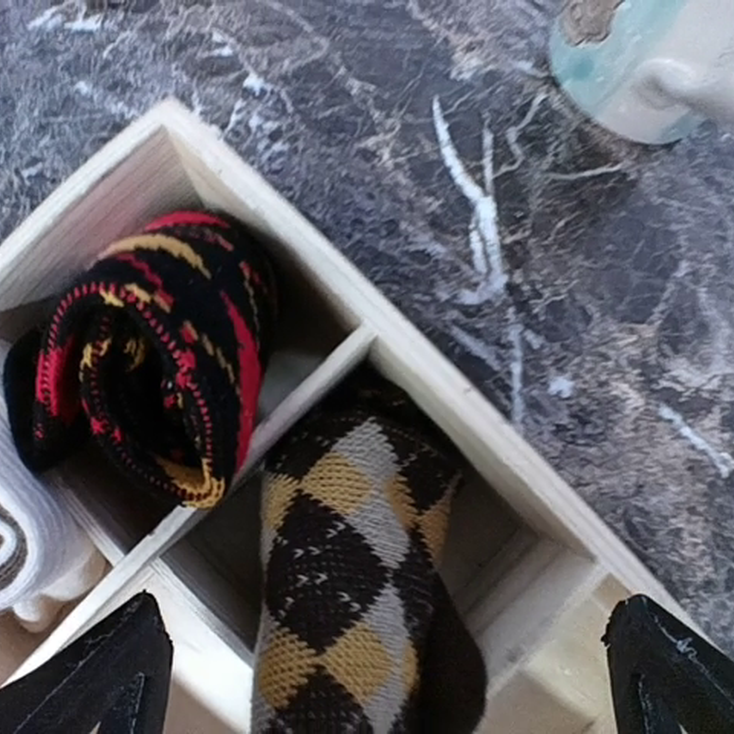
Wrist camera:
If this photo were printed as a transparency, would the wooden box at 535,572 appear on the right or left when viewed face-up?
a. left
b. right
b
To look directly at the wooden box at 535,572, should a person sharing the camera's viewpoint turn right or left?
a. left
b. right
b
